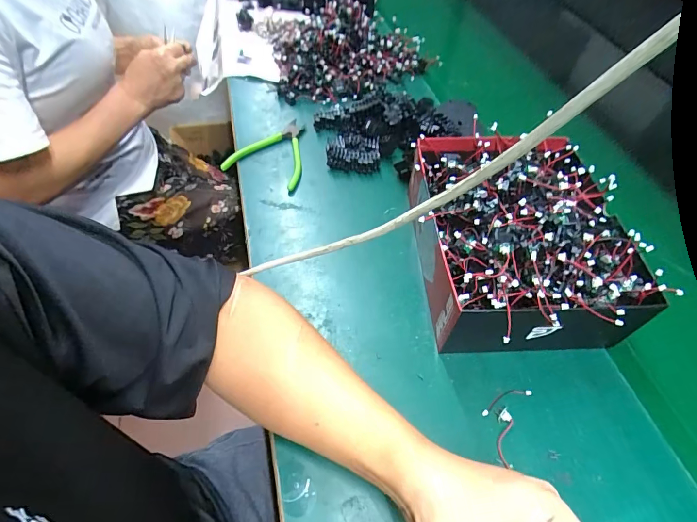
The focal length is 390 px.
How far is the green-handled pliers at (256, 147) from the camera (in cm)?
57.4
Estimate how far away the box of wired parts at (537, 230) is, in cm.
41.8
